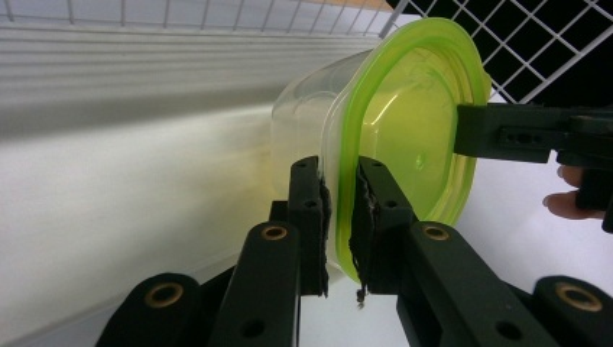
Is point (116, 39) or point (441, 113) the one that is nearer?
point (441, 113)

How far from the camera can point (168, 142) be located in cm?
15.6

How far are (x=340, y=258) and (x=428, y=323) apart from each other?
0.135 ft

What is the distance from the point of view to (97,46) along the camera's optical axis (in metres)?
0.170

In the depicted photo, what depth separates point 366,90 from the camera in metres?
0.098

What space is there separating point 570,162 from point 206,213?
0.522ft

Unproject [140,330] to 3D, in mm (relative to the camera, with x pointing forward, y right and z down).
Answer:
(49, -26, 25)

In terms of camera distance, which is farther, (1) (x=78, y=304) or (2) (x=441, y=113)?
(2) (x=441, y=113)

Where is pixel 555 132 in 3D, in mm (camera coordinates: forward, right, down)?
(123, 100, -16)

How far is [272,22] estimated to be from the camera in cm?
26.9

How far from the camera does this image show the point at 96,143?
13.9 cm

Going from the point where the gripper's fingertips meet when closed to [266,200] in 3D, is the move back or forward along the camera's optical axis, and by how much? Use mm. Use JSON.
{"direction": "forward", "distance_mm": 50}

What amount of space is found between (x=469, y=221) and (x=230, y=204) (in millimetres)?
195

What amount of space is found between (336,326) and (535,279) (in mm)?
189

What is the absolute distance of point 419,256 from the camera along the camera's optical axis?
0.064 meters

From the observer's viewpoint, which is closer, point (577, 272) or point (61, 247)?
point (61, 247)

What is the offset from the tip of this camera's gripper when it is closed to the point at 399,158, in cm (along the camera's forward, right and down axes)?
(2.5, 3.1, -1.3)

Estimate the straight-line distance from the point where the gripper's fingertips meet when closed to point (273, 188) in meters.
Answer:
0.061

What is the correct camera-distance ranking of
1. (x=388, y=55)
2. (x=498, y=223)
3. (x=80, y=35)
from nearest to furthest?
(x=388, y=55) → (x=80, y=35) → (x=498, y=223)

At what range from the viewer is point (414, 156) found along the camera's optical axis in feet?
0.464

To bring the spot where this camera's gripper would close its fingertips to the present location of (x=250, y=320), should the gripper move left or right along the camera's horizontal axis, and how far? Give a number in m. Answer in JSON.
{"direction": "left", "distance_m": 0.019}

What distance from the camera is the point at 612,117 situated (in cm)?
13.8

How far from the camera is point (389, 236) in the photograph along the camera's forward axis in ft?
0.251

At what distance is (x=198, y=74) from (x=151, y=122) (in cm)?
5.0

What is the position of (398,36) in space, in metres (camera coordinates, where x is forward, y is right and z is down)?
(0.102, 0.030, -0.044)

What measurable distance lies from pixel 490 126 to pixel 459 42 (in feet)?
0.121

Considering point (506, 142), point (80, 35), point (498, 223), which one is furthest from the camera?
point (498, 223)
